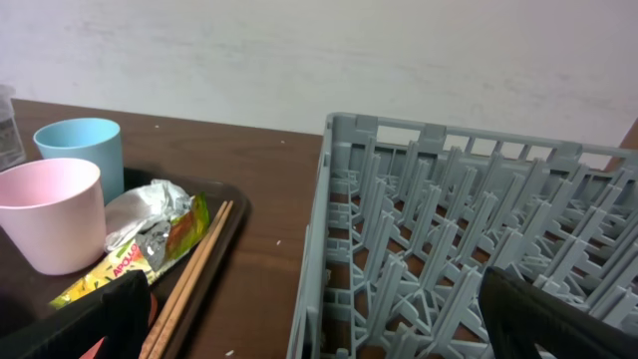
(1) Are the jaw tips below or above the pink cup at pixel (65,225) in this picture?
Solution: Below.
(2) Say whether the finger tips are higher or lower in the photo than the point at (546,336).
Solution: Higher.
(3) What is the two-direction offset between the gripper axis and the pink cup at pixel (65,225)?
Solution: 19.4 centimetres left and 6.5 centimetres down.
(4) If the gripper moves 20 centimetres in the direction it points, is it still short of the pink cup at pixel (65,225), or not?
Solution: No.
